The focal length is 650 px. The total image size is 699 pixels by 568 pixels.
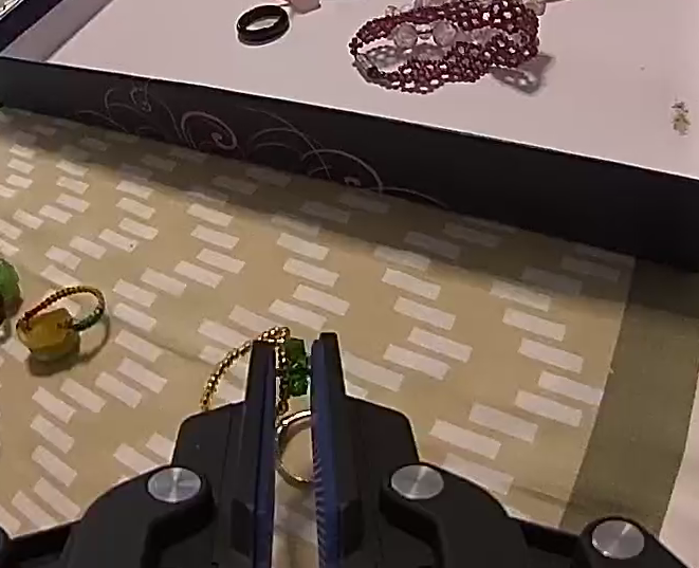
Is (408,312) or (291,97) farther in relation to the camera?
(291,97)

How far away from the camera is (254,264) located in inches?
7.32

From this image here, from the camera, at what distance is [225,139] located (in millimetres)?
205

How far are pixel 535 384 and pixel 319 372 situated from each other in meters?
0.06

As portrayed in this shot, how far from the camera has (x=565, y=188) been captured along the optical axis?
15.6 centimetres

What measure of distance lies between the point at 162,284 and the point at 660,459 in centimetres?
14.3

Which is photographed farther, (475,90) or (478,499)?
(475,90)

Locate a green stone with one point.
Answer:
(296, 369)

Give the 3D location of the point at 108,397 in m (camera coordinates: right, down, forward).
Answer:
(-0.064, 0.032, 0.167)

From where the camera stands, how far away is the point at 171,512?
0.08m

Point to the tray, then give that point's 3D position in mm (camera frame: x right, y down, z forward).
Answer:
[337,157], at (-3, -37, 187)

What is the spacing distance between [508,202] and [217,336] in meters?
0.09

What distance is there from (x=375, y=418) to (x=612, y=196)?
0.289 feet

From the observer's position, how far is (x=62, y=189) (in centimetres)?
22.1

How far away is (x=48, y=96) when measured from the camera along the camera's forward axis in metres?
0.24

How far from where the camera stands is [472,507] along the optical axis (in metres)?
0.08

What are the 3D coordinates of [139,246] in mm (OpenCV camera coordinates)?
(-66, -11, 197)

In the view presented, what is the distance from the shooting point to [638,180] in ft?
0.47

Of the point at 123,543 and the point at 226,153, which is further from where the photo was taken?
the point at 226,153
